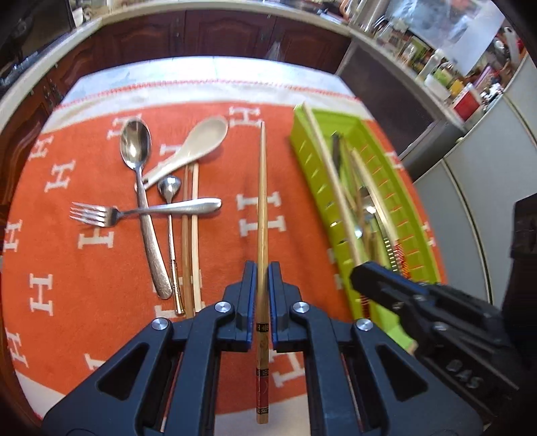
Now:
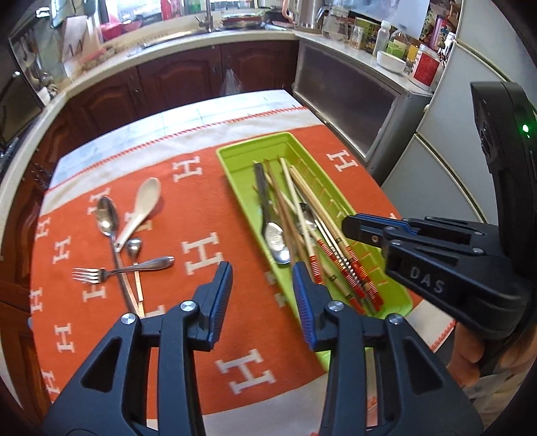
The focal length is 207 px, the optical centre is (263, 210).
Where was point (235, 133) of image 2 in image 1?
[297, 99]
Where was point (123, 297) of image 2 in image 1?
[143, 250]
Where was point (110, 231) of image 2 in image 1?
[137, 161]
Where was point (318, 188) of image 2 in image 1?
[379, 178]
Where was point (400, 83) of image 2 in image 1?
[441, 110]
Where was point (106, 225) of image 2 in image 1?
[133, 153]
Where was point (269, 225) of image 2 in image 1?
hidden
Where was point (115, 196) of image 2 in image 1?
[149, 123]
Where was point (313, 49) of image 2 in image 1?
[364, 50]
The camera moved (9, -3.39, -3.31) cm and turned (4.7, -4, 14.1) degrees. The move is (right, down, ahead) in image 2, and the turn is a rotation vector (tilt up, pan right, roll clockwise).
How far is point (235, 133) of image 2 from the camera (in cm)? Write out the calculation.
Same point in image 1: (297, 99)
Lens distortion: too large to triangulate
Depth by eye ≈ 37.0 cm
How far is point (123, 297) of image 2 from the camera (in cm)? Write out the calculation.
Same point in image 1: (143, 250)
Lens distortion: too large to triangulate
Depth by eye ≈ 20.1 cm
